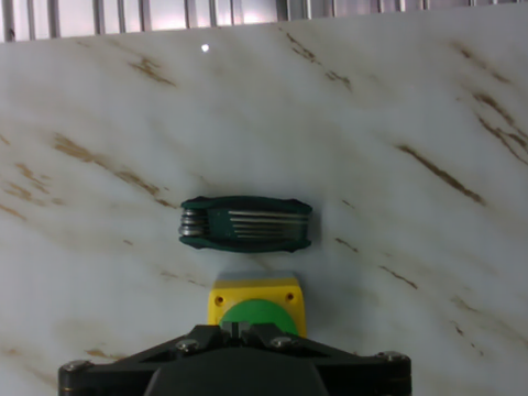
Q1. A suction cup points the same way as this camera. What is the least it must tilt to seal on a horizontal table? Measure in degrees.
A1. 3

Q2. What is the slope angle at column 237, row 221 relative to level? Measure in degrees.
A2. 8

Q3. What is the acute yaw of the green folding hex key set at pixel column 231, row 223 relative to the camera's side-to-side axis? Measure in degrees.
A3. 0

